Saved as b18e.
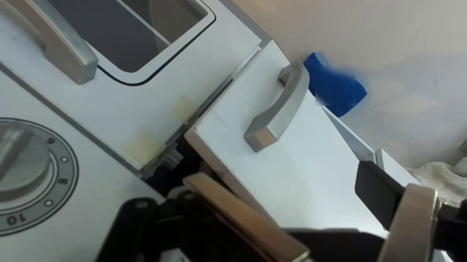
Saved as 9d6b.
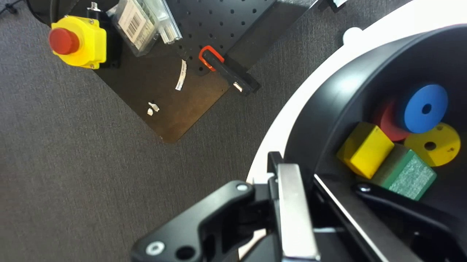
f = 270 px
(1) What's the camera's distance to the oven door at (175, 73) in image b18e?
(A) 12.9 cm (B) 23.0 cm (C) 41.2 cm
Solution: B
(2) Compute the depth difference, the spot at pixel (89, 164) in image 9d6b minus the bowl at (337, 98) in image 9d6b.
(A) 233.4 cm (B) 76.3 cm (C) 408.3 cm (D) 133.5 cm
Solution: D
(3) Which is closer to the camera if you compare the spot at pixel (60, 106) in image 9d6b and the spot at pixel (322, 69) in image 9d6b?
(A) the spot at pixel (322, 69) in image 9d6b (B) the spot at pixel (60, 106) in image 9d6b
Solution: A
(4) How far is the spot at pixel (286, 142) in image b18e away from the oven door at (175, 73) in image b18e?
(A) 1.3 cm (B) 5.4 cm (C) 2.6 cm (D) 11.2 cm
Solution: D
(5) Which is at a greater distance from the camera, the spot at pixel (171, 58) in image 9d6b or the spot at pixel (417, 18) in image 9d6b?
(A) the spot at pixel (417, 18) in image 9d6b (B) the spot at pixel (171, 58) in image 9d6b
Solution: B
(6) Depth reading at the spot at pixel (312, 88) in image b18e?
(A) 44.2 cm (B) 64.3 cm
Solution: A
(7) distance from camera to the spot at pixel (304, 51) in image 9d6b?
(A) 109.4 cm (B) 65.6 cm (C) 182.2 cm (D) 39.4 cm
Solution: A
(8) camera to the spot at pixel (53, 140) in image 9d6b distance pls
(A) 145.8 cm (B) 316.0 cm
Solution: A
